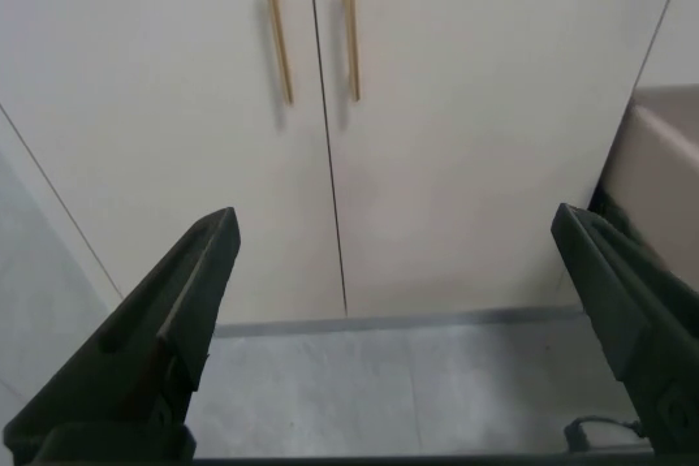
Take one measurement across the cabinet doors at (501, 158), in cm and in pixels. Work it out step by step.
True size ≈ 39.7 cm
Edges: (332, 158), (604, 158)
Apparent size = 604 - 332 = 272 px
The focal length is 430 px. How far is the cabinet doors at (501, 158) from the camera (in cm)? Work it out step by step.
Distance from the camera = focal length · true size / apparent size = 430 · 39.7 / 272 = 62.8 cm
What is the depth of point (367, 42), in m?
0.499
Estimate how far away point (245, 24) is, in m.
0.476
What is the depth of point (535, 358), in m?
0.876
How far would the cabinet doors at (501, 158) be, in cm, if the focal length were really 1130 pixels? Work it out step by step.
Distance from the camera = focal length · true size / apparent size = 1130 · 39.7 / 272 = 164.9 cm
